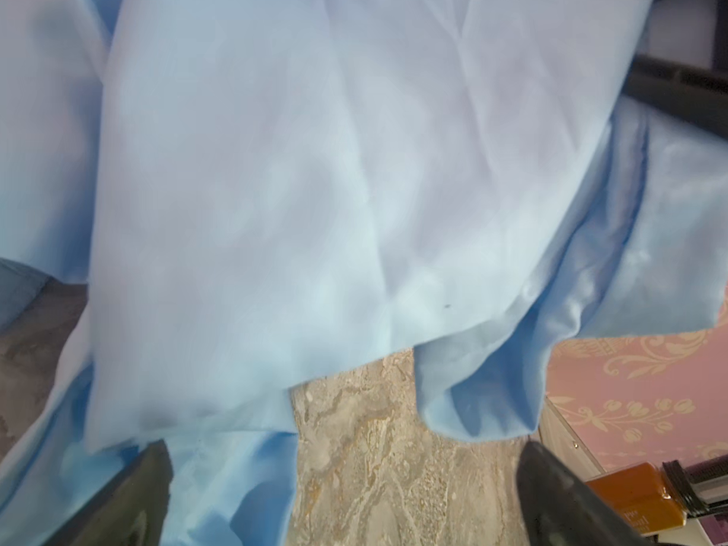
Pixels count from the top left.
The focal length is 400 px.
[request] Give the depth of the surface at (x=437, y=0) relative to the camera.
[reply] I'd say 10.6 centimetres.
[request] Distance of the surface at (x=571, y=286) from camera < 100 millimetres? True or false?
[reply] False
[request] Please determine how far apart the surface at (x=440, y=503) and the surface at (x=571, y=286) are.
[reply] Close to 19.3 centimetres.
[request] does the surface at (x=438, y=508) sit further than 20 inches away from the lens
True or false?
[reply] False
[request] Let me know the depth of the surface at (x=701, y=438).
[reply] Looks like 58.1 centimetres.
